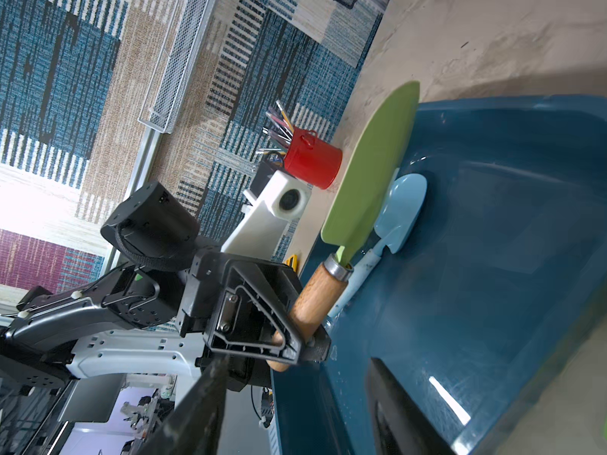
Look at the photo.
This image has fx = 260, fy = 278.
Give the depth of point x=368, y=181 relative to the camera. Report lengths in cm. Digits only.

14.8

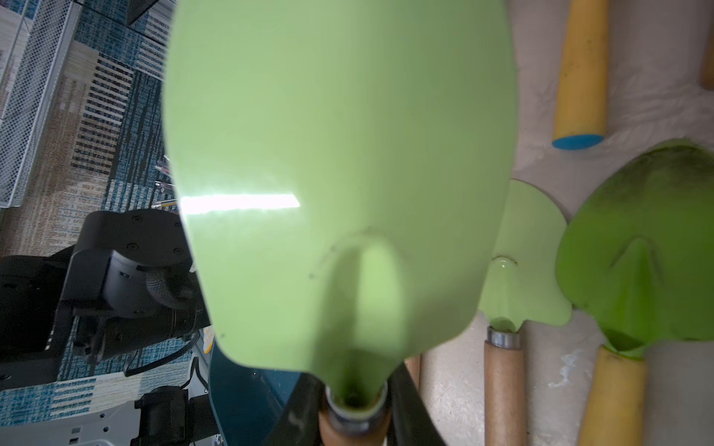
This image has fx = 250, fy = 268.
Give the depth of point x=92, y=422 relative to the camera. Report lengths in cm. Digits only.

33.9

